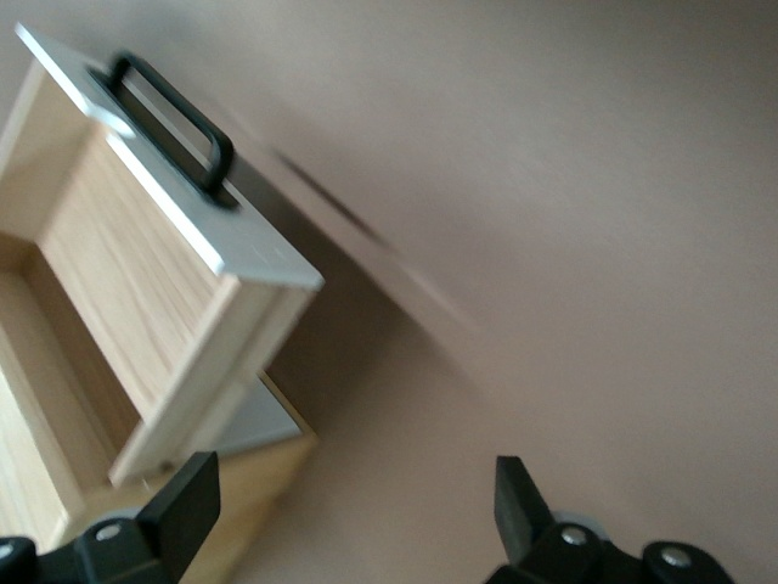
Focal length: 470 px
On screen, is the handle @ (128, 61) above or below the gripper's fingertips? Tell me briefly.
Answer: In the picture, the handle @ (128, 61) is above the gripper's fingertips.
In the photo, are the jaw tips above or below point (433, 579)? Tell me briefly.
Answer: In the photo, the jaw tips are above point (433, 579).
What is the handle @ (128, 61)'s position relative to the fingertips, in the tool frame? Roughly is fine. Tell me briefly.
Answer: About 18 centimetres left, 21 centimetres up and 21 centimetres forward.
